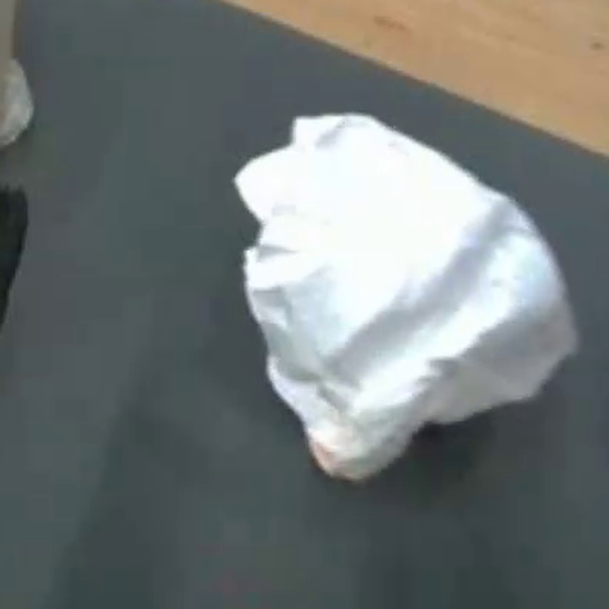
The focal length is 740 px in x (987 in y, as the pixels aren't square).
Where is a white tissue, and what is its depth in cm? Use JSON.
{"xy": [406, 295], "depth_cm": 12.7}
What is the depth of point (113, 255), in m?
0.18
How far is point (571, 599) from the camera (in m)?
0.16
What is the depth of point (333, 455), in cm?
14.8
